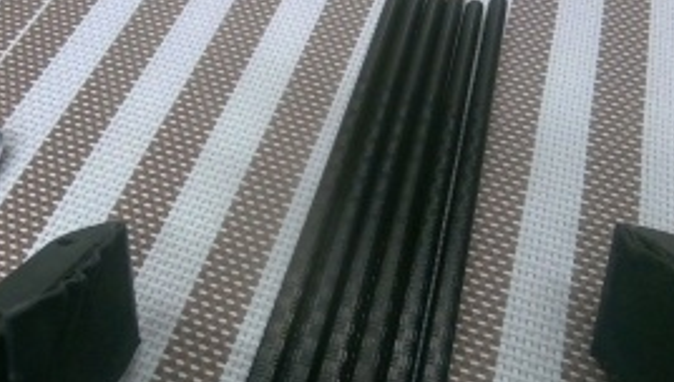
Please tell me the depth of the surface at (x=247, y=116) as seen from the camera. The depth is 123 millimeters.
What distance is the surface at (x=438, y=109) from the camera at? The camera is 124 millimeters from the surface at (x=438, y=109).
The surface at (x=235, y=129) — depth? It's about 121 millimeters away.
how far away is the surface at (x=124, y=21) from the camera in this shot 136 millimeters.
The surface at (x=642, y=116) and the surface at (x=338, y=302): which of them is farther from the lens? My answer is the surface at (x=642, y=116).
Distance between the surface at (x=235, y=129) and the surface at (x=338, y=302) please 46 millimeters
